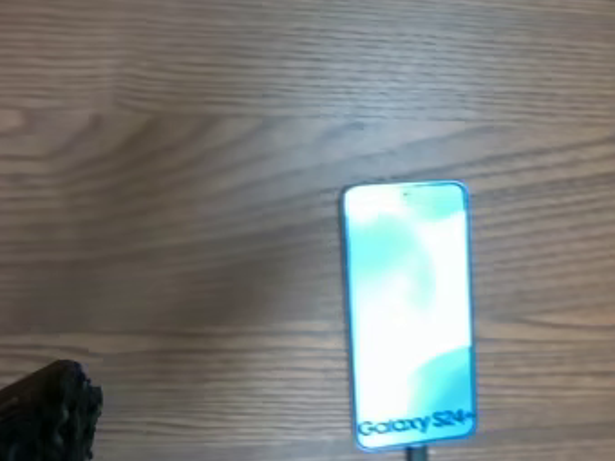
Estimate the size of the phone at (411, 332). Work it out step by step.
Real size ≈ 15.8 cm
Endpoints: (403, 182), (418, 444)
Size in pixels = √((418 − 403)² + (444 − 182)²) = 262 px
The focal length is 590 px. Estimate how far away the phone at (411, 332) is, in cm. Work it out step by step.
Distance = focal length × real size ÷ size in pixels = 590 × 15.8 ÷ 262 = 35.6 cm
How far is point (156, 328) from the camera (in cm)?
33.2
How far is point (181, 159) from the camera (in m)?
0.331
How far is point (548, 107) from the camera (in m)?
0.371
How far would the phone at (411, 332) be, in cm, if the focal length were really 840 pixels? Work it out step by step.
Distance = focal length × real size ÷ size in pixels = 840 × 15.8 ÷ 262 = 50.7 cm
